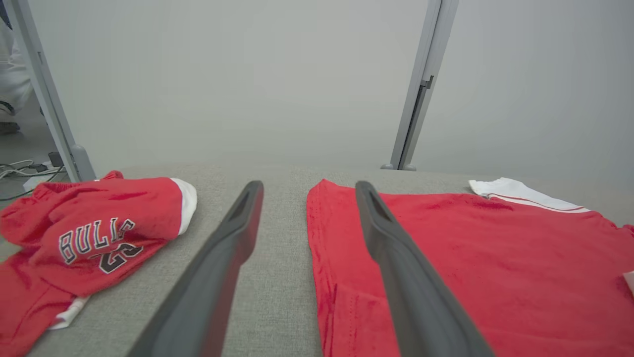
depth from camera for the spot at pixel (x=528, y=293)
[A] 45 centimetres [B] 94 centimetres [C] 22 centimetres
[C] 22 centimetres
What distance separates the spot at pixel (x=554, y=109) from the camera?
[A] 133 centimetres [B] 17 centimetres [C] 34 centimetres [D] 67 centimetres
[D] 67 centimetres
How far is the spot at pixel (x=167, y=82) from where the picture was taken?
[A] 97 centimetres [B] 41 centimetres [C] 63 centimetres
[C] 63 centimetres
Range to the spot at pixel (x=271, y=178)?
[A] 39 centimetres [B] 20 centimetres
[A] 39 centimetres
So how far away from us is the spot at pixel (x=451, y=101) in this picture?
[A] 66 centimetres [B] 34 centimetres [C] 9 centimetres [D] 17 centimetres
[A] 66 centimetres
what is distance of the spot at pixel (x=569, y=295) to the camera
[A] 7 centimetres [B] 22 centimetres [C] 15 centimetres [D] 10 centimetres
[B] 22 centimetres
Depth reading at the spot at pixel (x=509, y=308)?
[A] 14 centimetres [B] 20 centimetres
[B] 20 centimetres
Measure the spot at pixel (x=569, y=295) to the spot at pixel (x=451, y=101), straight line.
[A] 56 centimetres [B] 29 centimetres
[A] 56 centimetres
